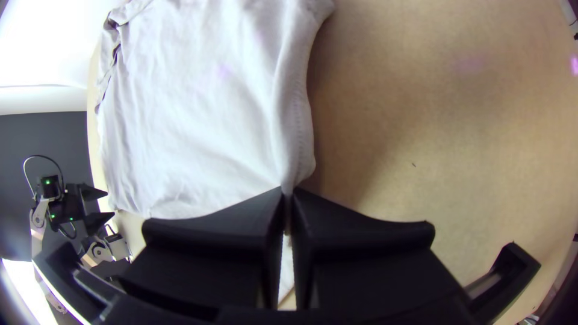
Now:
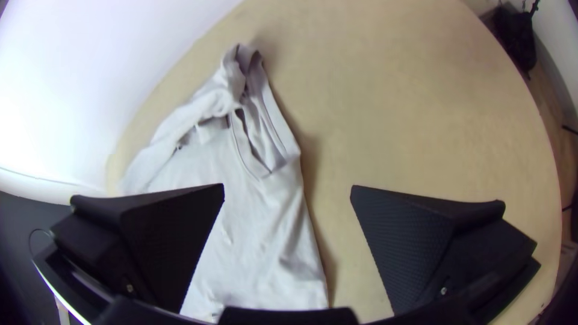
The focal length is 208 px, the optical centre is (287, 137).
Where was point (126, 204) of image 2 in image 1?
on the gripper
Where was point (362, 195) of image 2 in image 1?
on the gripper
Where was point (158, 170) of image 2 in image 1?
[142, 38]
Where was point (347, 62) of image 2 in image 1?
out of view
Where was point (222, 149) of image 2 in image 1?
out of view
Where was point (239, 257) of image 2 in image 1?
[226, 145]
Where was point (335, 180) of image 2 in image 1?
[406, 39]
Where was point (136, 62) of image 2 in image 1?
out of view
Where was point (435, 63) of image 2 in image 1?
out of view
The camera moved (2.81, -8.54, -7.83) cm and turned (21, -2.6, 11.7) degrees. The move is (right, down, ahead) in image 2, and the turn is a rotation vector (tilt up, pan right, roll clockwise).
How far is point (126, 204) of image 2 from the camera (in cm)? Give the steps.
Match in image 1: it moves with the camera, so can't triangulate
Depth ≈ 4.7 cm
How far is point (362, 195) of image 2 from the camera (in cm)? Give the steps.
Match in image 1: it moves with the camera, so can't triangulate
Depth ≈ 9.5 cm
